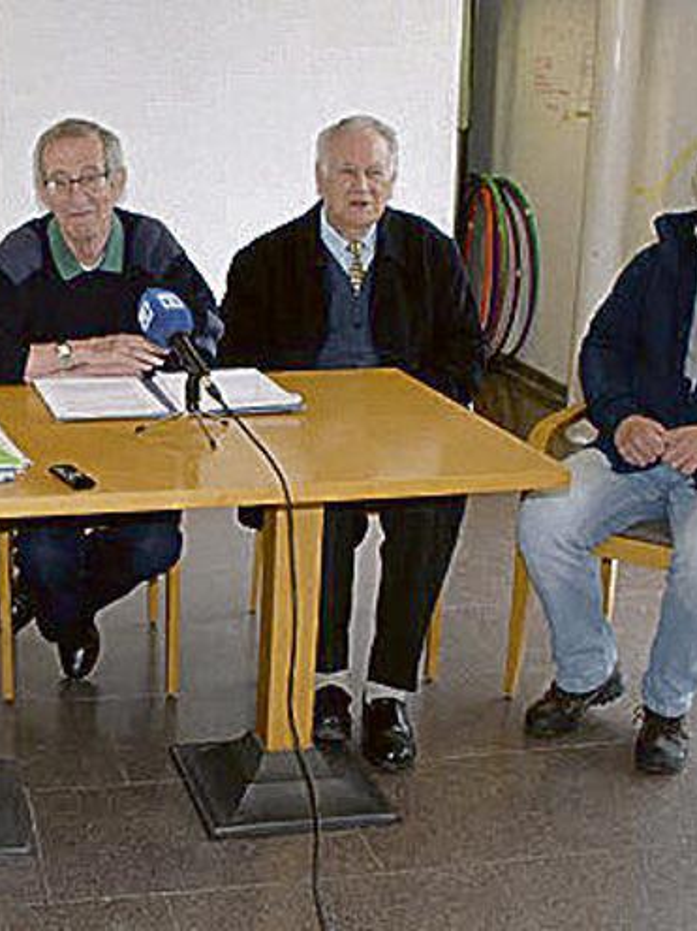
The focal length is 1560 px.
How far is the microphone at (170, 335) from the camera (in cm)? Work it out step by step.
Edge pixels: (139, 299), (210, 369)
Real size parallel to the image plane ≈ 17.7 cm
Size in pixels = √((210 − 139)² + (369 − 299)²) = 100 px
Depth = focal length × real size / size in pixels = 1560 × 17.7 / 100 = 276.1 cm
